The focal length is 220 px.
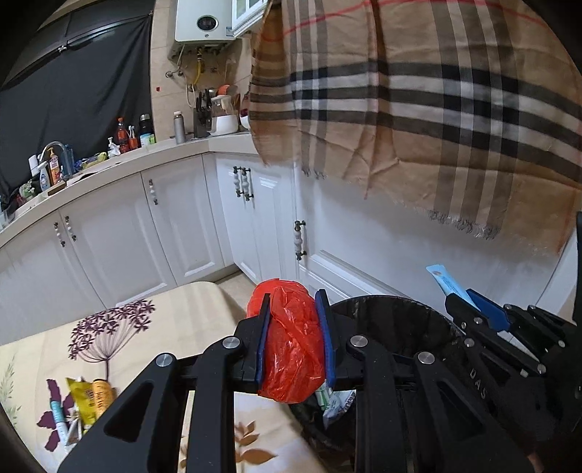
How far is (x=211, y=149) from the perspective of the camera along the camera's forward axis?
88.5cm

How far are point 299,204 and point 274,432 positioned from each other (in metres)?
0.518

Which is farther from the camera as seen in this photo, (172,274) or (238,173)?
(172,274)

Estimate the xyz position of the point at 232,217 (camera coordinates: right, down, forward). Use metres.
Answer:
(-0.286, -0.127, 1.010)

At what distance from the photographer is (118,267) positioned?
0.818 meters

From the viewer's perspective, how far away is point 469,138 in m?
0.180

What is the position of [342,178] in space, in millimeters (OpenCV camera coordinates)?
(80, -110, 354)

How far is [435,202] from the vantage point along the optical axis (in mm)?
252

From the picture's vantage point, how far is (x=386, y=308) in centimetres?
36.1

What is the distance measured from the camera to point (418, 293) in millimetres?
379

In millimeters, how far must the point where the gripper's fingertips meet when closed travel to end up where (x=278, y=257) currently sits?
664

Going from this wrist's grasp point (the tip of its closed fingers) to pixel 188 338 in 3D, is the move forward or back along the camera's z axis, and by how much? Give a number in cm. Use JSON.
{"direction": "forward", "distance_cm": 8.7}

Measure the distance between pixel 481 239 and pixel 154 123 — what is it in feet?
5.475

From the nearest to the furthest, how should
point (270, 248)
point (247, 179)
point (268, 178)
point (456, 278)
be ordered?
point (456, 278), point (268, 178), point (247, 179), point (270, 248)

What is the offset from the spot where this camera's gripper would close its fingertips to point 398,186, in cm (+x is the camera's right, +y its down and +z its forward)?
(14.7, -11.7, 15.5)

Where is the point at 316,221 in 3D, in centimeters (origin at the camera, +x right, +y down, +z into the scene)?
(5.6, -5.7, 55.3)

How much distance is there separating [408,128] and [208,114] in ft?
4.090

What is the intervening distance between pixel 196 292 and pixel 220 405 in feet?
0.880

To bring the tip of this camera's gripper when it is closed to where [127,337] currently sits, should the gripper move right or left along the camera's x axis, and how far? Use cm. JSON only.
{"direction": "left", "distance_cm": 21.3}

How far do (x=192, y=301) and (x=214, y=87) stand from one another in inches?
60.19

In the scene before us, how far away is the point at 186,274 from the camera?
1107 millimetres

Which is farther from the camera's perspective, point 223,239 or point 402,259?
point 223,239

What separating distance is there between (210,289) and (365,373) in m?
0.270

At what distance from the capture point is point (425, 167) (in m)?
0.247

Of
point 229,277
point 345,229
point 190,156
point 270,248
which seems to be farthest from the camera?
point 229,277

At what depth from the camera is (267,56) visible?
0.350 metres

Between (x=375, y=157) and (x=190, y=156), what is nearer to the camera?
(x=375, y=157)
